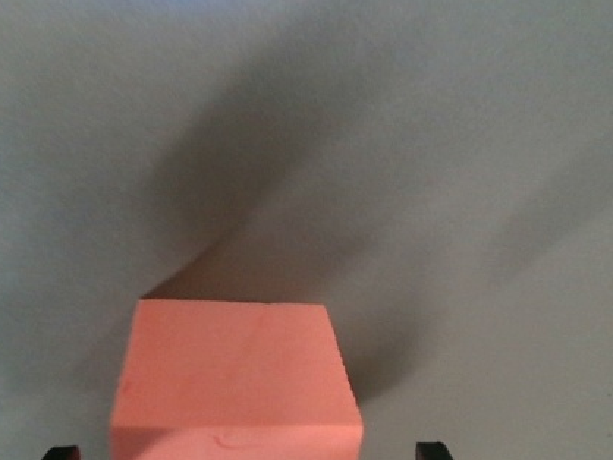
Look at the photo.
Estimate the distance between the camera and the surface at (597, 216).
0.187 m

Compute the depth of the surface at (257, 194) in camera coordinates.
0.167 m

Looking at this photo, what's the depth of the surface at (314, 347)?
0.166 m

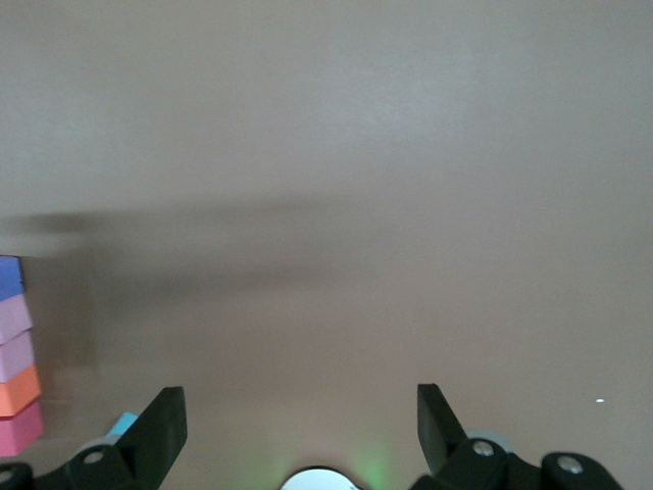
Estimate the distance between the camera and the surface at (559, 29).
0.523 m

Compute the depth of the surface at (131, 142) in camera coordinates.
0.573 m

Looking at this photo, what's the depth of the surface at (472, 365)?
0.661 m

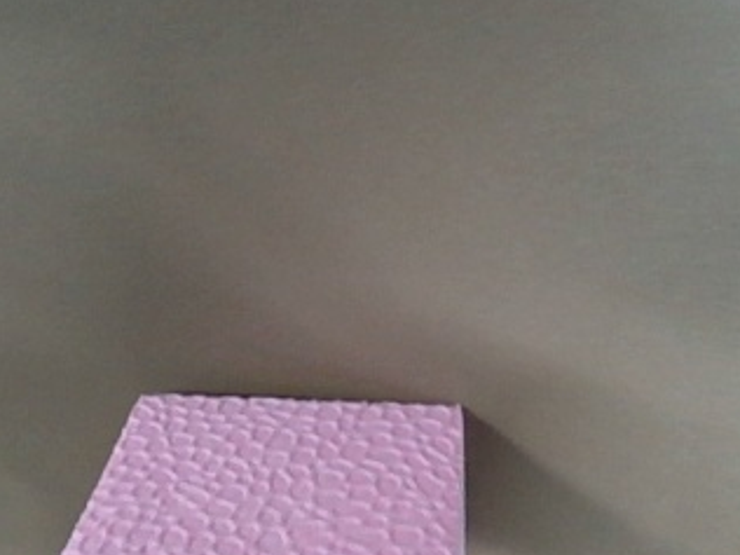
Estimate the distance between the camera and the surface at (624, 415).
0.150 m

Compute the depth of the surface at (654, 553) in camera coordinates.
0.162 m

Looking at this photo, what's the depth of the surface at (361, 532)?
0.132 m

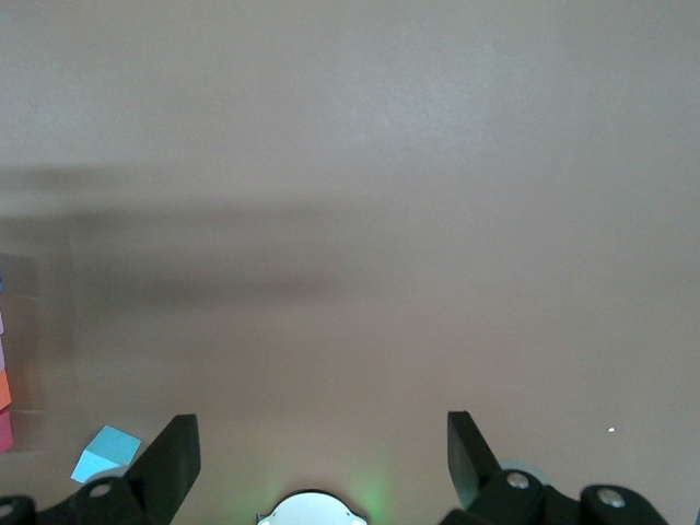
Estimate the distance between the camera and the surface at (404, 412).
0.680 m

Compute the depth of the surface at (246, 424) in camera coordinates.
0.688 m

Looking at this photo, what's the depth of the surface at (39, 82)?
0.541 m

